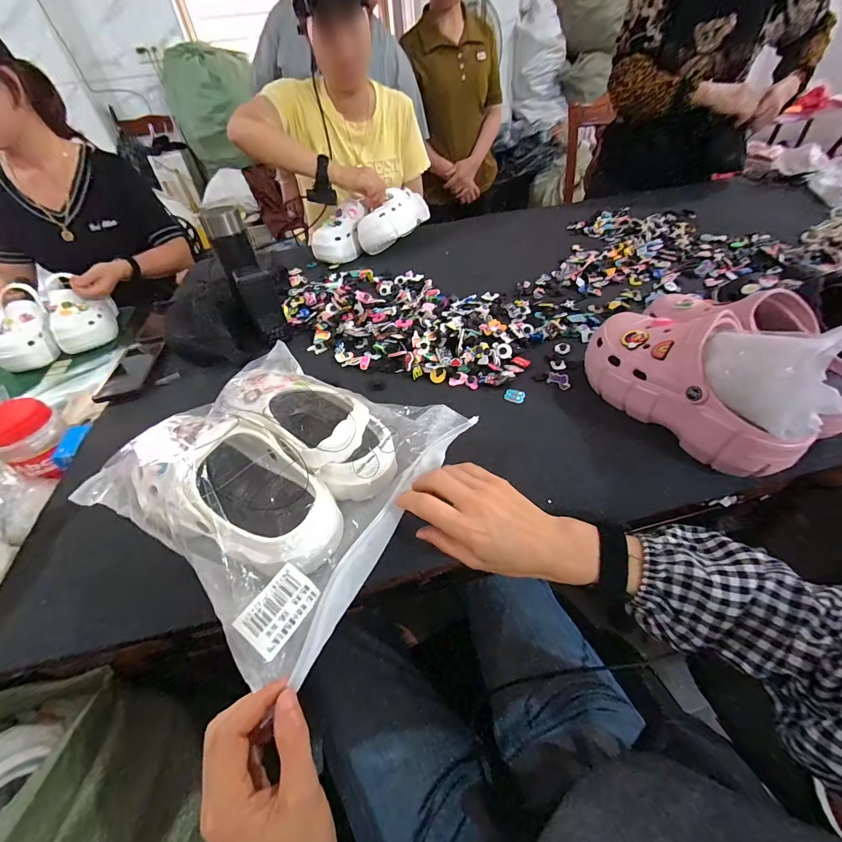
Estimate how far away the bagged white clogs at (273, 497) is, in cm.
38.8
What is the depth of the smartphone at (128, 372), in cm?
61.4
